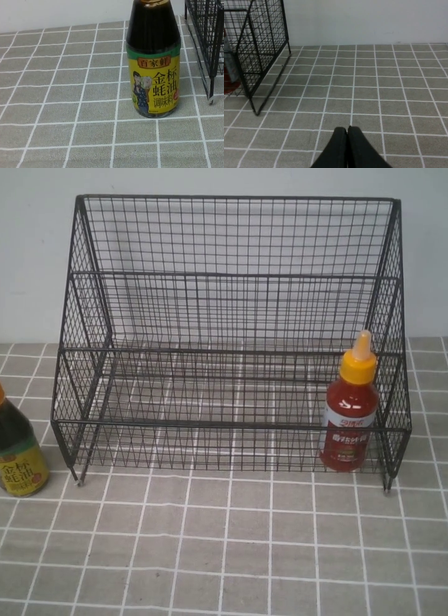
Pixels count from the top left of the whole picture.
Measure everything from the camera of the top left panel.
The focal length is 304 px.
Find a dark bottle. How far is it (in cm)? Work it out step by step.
Location: (154, 67)
Edge pixels: (128, 58), (179, 58)
Size in pixels = 179 − 128 = 51 px
True size ≈ 5.5 cm
Depth = focal length × true size / size in pixels = 304 × 5.5 / 51 = 32.8 cm
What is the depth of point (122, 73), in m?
0.447
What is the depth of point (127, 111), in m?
0.379
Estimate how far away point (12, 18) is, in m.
0.567
